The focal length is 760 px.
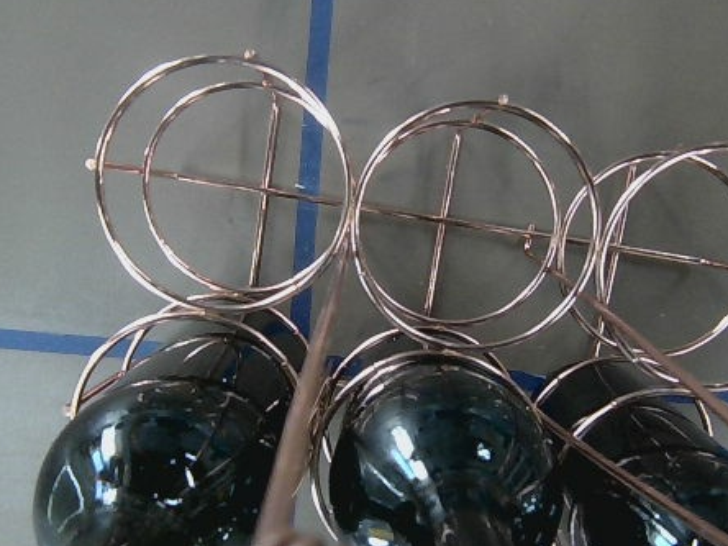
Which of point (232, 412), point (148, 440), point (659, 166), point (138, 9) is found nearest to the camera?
point (148, 440)

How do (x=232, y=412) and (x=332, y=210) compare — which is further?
(x=332, y=210)

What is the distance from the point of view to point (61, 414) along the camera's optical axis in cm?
38.8

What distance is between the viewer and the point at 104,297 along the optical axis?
1.250 feet

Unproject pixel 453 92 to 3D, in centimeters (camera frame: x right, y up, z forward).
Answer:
(4.3, 8.6, 36.6)

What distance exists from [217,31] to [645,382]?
24.9 cm

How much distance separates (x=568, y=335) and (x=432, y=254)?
8.0 centimetres

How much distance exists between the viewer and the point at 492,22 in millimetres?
362

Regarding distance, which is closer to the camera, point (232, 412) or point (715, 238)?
point (232, 412)

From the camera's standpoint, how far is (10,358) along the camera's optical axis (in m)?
0.386

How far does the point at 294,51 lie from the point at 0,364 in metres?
0.212

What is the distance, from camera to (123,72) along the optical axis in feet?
1.210

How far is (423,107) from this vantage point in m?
0.367

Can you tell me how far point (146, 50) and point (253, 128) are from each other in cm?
6.1

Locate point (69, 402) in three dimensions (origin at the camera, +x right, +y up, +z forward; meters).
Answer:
(-0.148, -0.065, 0.386)

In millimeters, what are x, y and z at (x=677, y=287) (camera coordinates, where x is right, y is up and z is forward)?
(158, -7, 374)

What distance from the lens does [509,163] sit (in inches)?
14.53

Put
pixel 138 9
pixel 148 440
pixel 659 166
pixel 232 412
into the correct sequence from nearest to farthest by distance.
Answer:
1. pixel 148 440
2. pixel 232 412
3. pixel 659 166
4. pixel 138 9

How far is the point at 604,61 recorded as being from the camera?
363 mm

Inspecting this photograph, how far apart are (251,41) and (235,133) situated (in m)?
0.043

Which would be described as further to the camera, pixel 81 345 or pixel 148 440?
pixel 81 345

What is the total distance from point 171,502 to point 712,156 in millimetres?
307

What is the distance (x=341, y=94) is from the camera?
367 millimetres
